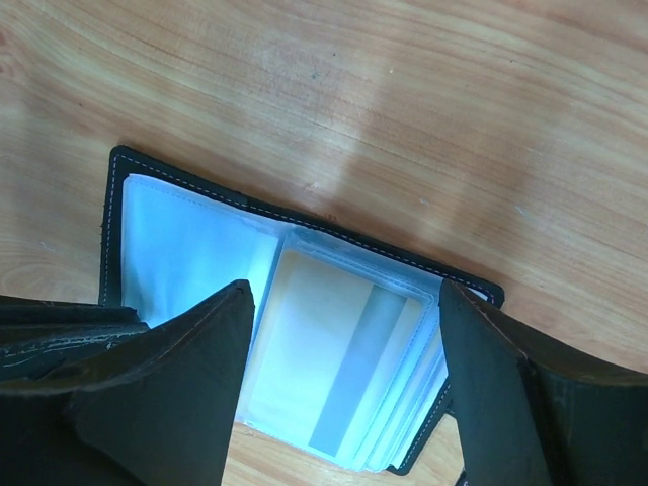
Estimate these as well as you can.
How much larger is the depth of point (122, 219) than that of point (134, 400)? 106 millimetres farther.
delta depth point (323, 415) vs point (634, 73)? That's about 59 millimetres.
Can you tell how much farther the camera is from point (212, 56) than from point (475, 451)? Point (212, 56) sits 47 millimetres further back.
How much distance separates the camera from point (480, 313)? Estimated at 107 millimetres.
